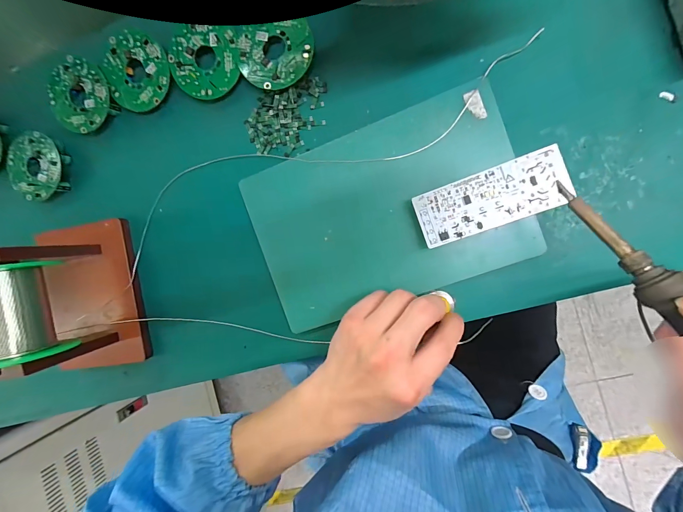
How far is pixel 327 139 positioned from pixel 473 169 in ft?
0.40

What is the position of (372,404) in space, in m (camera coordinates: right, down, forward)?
(0.021, 0.101, 0.212)

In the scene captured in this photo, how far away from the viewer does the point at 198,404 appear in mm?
954

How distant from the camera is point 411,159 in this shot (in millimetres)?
252

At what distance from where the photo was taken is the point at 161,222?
0.30m

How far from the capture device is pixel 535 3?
0.784 feet

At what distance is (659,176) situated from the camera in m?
0.23

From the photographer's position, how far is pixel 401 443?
0.29 meters

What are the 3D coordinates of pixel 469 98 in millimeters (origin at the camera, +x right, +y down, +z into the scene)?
(100, -123, 243)

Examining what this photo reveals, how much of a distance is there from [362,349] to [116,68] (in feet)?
1.06

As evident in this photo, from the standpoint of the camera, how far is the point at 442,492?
10.13 inches

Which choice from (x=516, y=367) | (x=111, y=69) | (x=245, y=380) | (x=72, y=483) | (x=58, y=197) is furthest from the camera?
(x=245, y=380)

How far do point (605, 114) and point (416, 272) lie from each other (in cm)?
18.2

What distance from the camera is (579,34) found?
234 millimetres

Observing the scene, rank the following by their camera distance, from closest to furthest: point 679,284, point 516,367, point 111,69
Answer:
point 679,284 < point 111,69 < point 516,367

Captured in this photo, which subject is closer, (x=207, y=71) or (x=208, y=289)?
(x=207, y=71)

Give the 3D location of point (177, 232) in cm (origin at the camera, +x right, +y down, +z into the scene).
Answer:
(-16.2, -2.3, 30.8)

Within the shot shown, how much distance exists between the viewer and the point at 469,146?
0.808ft

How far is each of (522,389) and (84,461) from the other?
2.593 ft

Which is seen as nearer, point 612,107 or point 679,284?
point 679,284

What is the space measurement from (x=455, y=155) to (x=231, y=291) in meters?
0.24

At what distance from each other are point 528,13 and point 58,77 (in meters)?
0.41

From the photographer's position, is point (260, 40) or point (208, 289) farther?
point (208, 289)
